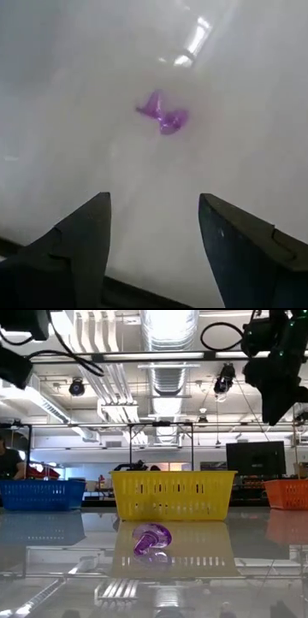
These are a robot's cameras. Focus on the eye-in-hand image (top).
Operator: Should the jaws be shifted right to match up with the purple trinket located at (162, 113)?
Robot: Yes.
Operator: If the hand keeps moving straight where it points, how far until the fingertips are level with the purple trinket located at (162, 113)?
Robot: Still 11.1 centimetres.
